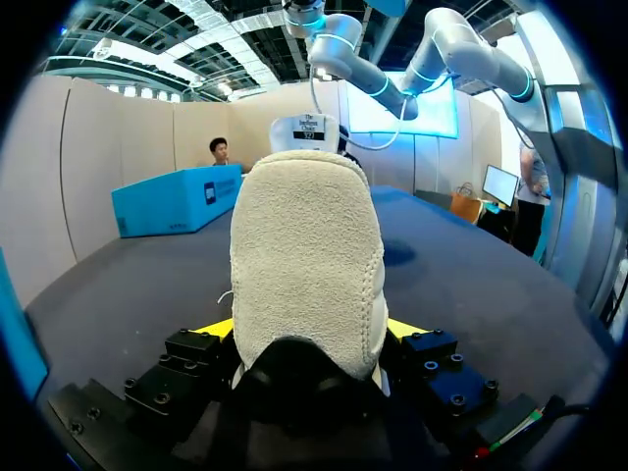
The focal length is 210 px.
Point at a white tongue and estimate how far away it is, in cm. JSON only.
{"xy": [308, 247], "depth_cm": 7.2}
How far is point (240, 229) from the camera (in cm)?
7.5
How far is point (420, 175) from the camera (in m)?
1.851
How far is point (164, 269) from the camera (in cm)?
24.9
